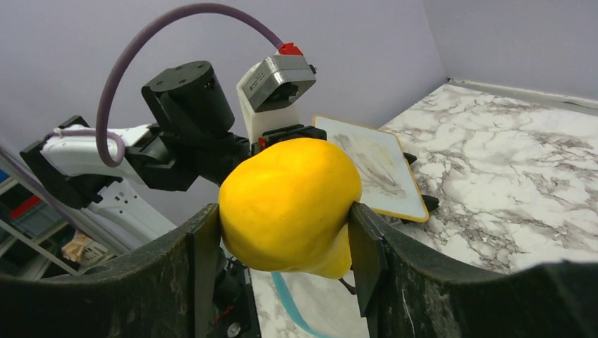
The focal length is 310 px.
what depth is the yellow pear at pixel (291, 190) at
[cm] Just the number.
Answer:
12
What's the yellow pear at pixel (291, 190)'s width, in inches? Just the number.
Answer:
2
